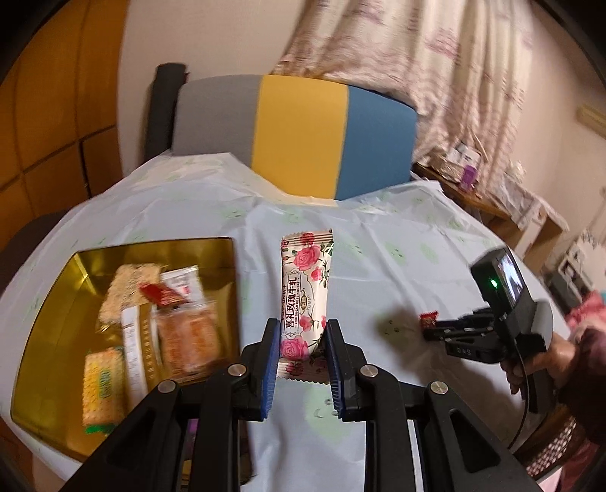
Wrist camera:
Question: Estimate depth: point <481, 202>. Round it.
Answer: ~35 inches.

Question: If I drew a straight line from point <364, 387> to point <481, 202>, how long would it be? Round it.
Answer: ~50 inches.

Question: Are the camera and point <366, 109> more than 20 inches apart? Write 1 for yes and 0 for no.
Answer: 1

Question: How much further from the lens than point <364, 387> is point <255, 172>? Round it.
Answer: ~34 inches.

Question: Let me know whether point <285, 307> is farther from the camera than 2 inches. Write 1 for yes and 0 for no.
Answer: 1

Question: Kindly provide the distance between point <111, 338> and point <285, 307>. Round it.
Answer: ~10 inches.

Question: What's the distance to point <111, 338> from the camera position? Round it.
Answer: ~8 inches.

